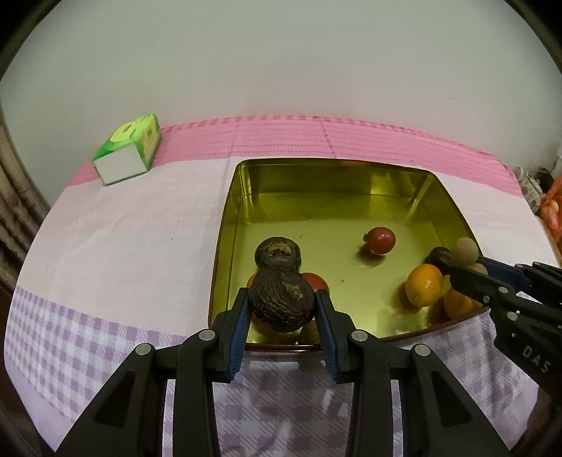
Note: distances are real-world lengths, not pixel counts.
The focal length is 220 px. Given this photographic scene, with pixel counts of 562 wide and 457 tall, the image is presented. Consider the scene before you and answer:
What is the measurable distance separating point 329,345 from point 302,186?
0.632 ft

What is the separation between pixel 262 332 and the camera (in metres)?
0.16

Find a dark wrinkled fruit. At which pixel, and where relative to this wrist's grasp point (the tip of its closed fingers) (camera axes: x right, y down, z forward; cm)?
(281,305), offset (0.0, -0.2, -3.0)

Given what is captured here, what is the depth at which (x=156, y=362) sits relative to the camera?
0.06m

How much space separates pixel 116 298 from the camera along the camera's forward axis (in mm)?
166

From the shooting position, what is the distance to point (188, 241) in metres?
0.21

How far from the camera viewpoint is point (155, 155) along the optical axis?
0.32 meters

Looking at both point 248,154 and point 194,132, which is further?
point 194,132

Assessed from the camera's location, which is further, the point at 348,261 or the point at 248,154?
the point at 248,154

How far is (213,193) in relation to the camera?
253mm

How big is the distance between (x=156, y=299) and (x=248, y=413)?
127 mm

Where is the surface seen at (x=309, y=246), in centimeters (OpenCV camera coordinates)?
(2.6, 0.9, 20.7)

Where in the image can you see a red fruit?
(315, 281)

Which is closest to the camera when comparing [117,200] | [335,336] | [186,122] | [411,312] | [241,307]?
[335,336]

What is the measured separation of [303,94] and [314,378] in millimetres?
443

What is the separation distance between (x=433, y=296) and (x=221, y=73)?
468mm

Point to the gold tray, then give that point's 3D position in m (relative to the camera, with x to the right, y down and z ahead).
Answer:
(334, 175), at (0.058, -0.068, 0.230)

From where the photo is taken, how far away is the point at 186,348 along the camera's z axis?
2.61 inches

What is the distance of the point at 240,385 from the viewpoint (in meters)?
0.13

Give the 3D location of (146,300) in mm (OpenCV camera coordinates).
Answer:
(-127, 59, 169)
